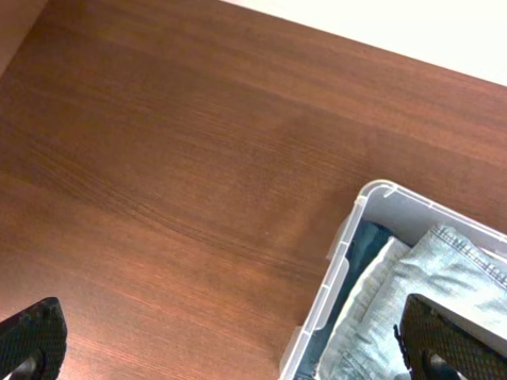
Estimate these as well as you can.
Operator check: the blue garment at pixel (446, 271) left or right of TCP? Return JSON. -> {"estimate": "right"}
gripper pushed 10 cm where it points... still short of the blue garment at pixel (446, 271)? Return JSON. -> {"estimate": true}
